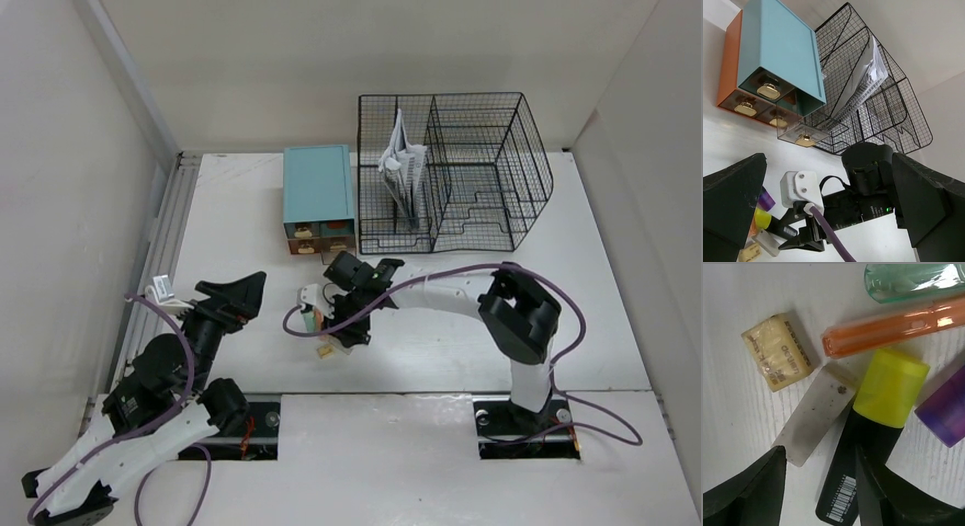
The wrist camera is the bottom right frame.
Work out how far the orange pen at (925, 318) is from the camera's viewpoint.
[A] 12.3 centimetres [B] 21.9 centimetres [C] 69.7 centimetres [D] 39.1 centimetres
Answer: [A]
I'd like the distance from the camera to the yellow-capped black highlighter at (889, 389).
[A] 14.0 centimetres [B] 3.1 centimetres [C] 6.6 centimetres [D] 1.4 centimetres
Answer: [A]
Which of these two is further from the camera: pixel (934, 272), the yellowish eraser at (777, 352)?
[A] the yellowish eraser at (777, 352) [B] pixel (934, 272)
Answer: [A]
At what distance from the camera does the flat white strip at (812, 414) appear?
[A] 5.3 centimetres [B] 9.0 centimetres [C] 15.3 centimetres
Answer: [C]
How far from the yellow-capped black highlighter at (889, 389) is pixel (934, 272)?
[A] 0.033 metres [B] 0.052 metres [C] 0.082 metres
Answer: [B]
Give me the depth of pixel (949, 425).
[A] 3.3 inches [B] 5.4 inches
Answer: [B]
